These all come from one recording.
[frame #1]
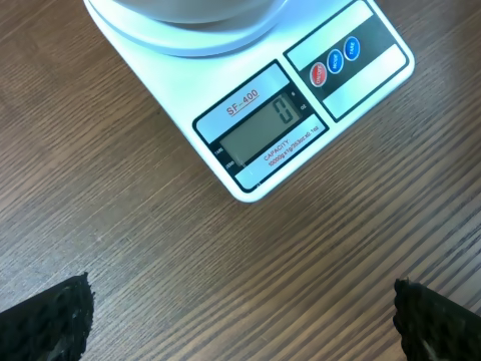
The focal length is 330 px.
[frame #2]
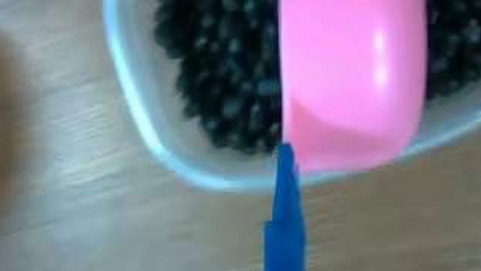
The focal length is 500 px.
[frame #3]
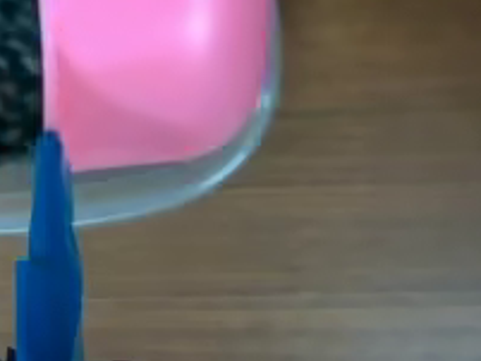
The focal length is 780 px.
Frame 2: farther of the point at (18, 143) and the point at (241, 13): The point at (18, 143).
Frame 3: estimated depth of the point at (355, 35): 312 millimeters.
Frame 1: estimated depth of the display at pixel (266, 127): 201 millimeters.
